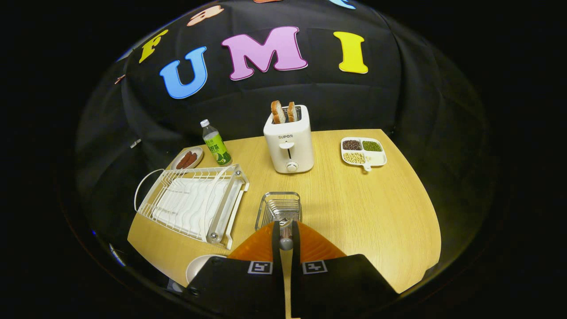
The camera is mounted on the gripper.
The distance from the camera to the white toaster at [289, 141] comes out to 350 mm.
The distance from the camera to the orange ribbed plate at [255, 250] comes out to 83 mm.
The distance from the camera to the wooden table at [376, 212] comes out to 272 mm.
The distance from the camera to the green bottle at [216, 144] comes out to 458 mm.
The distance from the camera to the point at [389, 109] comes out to 606 mm.
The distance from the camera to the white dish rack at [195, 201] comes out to 390 mm.
